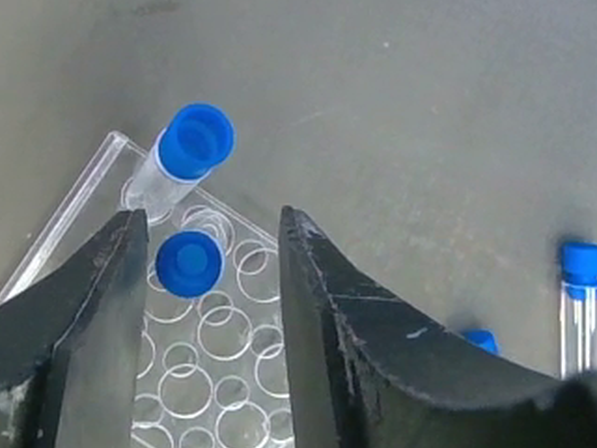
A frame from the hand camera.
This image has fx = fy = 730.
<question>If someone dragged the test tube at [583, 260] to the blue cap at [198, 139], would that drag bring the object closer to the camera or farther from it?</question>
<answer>Closer</answer>
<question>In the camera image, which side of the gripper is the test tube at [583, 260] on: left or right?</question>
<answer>Right</answer>
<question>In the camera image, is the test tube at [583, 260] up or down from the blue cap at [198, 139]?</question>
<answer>Down</answer>
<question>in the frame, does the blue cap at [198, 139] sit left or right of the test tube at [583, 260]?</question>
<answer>Left</answer>
